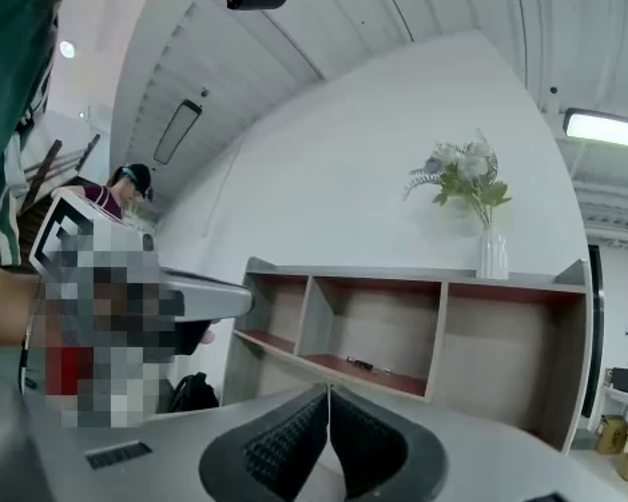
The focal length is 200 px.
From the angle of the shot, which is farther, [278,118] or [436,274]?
[278,118]

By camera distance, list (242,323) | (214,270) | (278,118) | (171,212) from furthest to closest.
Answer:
(171,212)
(278,118)
(214,270)
(242,323)

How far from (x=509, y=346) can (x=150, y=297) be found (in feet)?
1.957

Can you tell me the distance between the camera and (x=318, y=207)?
859mm

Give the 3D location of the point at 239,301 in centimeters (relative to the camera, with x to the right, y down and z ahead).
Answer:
(-6.5, 4.2, 16.7)

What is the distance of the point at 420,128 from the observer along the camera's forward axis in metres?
0.690

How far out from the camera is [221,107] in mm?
2005

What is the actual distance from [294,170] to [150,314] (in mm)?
1094

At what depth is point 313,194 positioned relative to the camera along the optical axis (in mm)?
919

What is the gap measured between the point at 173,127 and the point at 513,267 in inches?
109.69

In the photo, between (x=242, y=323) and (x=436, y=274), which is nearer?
(x=436, y=274)

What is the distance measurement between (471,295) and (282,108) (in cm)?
207.3

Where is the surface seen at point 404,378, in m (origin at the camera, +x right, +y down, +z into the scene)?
(0.213, 0.297, 0.388)

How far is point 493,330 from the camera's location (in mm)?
327

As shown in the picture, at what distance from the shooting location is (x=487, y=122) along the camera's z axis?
0.527 m

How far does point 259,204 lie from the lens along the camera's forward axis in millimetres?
1206

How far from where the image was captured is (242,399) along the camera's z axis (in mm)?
639

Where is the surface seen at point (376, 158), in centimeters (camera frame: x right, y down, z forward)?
(24.3, -37.8, 76.7)

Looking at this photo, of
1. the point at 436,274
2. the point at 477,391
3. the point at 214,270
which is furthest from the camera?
the point at 214,270

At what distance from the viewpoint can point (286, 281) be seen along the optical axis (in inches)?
28.60

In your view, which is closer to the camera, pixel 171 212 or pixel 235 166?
pixel 235 166

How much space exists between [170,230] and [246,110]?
86.75 inches

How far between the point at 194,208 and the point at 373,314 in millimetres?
2495
